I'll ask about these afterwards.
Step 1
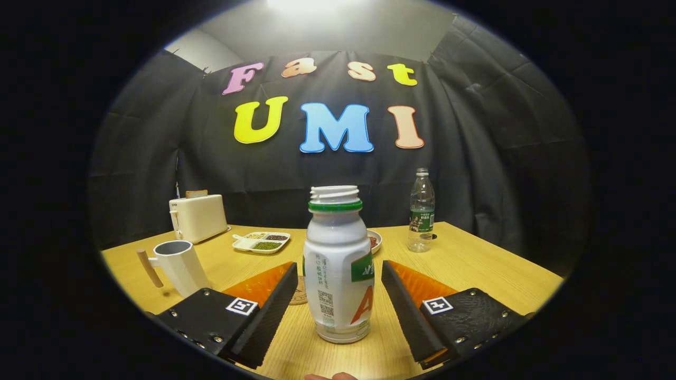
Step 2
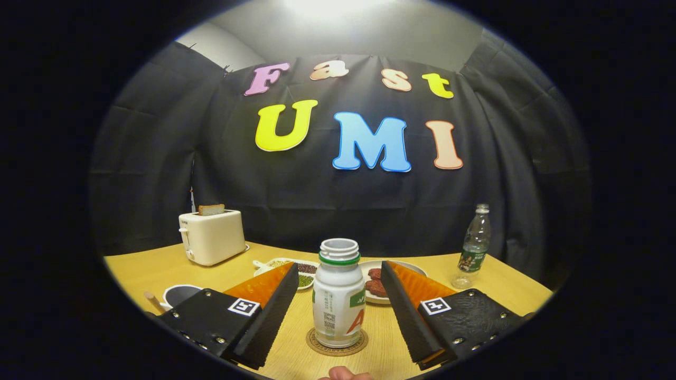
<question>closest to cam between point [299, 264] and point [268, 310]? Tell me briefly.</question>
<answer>Point [268, 310] is closer to the camera.</answer>
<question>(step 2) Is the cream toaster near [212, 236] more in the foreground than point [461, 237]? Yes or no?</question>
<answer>Yes</answer>
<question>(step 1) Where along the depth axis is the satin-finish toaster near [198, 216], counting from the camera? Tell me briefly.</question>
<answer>Somewhere near 403 mm.</answer>
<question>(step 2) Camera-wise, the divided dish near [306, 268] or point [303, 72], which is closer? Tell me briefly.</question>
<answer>The divided dish near [306, 268] is closest.</answer>
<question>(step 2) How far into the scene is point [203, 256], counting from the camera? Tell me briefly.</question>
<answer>Estimated at 323 mm.</answer>
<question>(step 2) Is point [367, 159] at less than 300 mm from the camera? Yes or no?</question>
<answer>No</answer>
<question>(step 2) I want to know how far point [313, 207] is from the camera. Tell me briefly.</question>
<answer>Looks like 689 mm.</answer>
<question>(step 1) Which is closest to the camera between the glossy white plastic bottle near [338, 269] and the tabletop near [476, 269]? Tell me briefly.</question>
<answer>The glossy white plastic bottle is in front.</answer>
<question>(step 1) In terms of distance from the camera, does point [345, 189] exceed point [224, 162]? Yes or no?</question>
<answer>No</answer>
